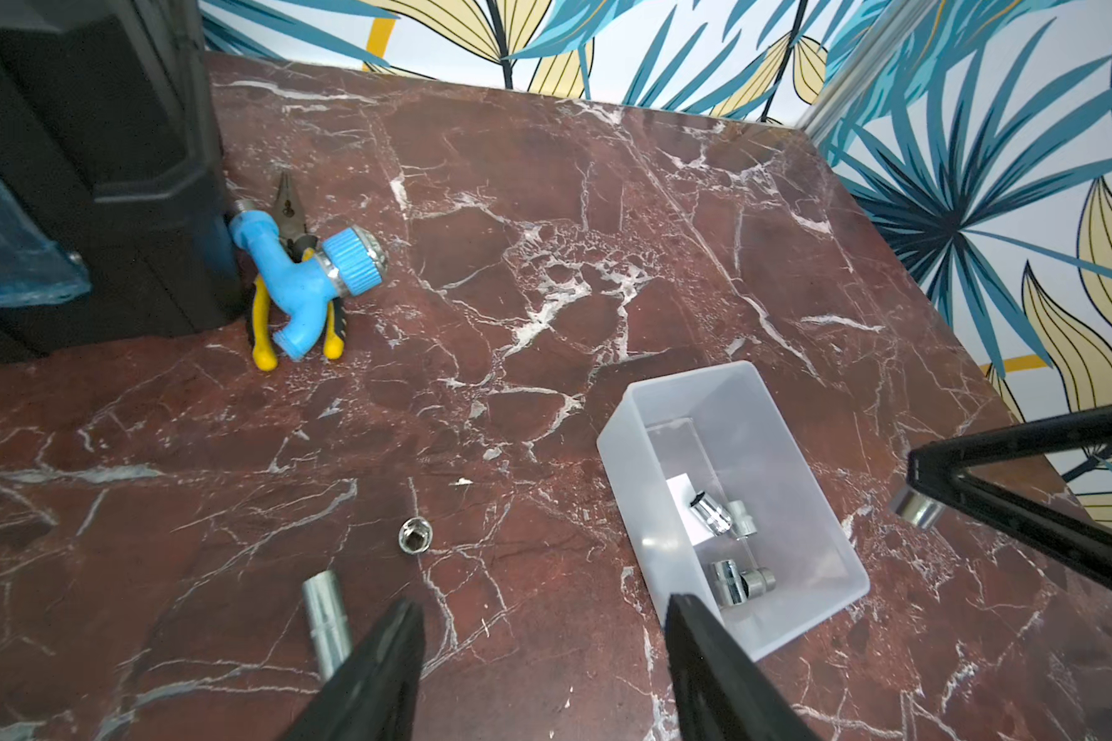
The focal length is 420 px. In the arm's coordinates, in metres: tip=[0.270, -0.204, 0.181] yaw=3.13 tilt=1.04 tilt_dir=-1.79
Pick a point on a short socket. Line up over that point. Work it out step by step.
Short socket: at (414, 535)
Where the gripper would land: (444, 632)
Error right in the picture ~ -0.023 m
Error up in the picture ~ 0.047 m
Picture right, in the arm's axes = (cos(yaw), sin(yaw)) = (cos(3.13), sin(3.13)) = (-1.000, 0.012)
Picture up, in the arm's axes = (-sin(yaw), cos(yaw)) = (-0.012, -1.000)
Move = error right * picture right + error up * picture up = -0.023 * (-1.000, 0.012) + 0.047 * (-0.012, -1.000) = (0.022, -0.047) m
New position = tip + move = (0.270, -0.204) + (0.022, -0.047) = (0.292, -0.251) m
Distance to move = sqrt(0.022**2 + (-0.047)**2) = 0.052 m
Lined up already (within 0.02 m)? 0.052 >= 0.02, so no
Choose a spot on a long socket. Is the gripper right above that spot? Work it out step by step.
Long socket: at (327, 626)
Where the gripper would land: (444, 632)
Error right in the picture ~ -0.059 m
Error up in the picture ~ 0.002 m
Picture right, in the arm's axes = (cos(yaw), sin(yaw)) = (cos(3.13), sin(3.13)) = (-1.000, 0.012)
Picture up, in the arm's axes = (-sin(yaw), cos(yaw)) = (-0.012, -1.000)
Move = error right * picture right + error up * picture up = -0.059 * (-1.000, 0.012) + 0.002 * (-0.012, -1.000) = (0.059, -0.003) m
New position = tip + move = (0.270, -0.204) + (0.059, -0.003) = (0.329, -0.207) m
Distance to move = sqrt(0.059**2 + (-0.003)**2) = 0.059 m
Lined up (within 0.02 m)? 0.059 >= 0.02, so no
